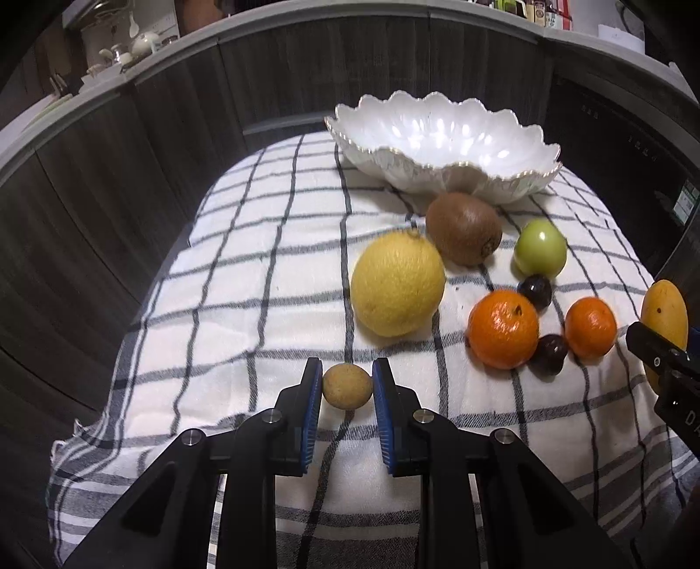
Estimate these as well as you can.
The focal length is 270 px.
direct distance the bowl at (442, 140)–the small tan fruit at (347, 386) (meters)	0.389
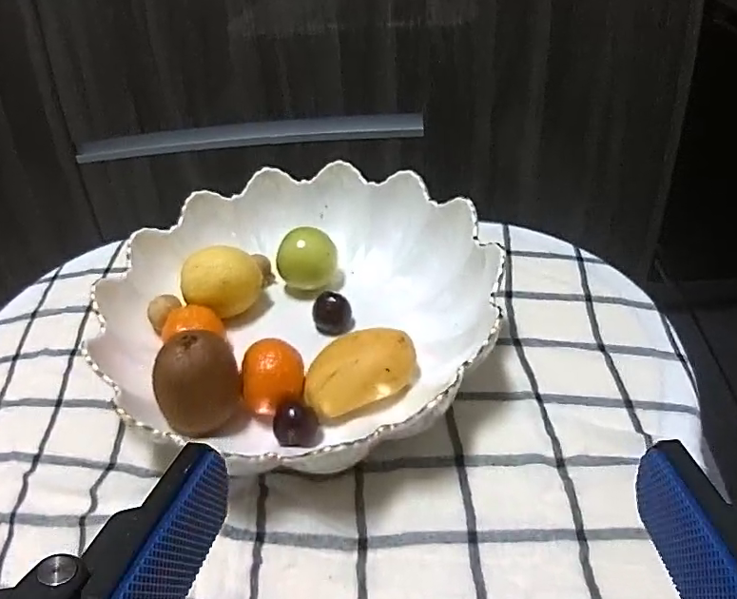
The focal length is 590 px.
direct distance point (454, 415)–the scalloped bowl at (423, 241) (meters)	0.144
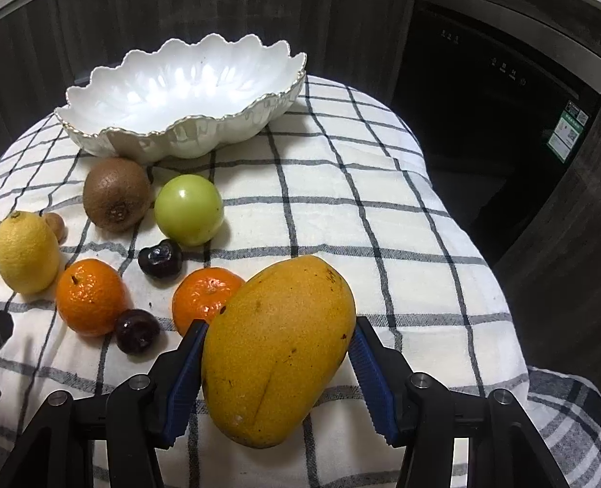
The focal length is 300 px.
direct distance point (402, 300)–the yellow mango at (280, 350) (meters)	0.127
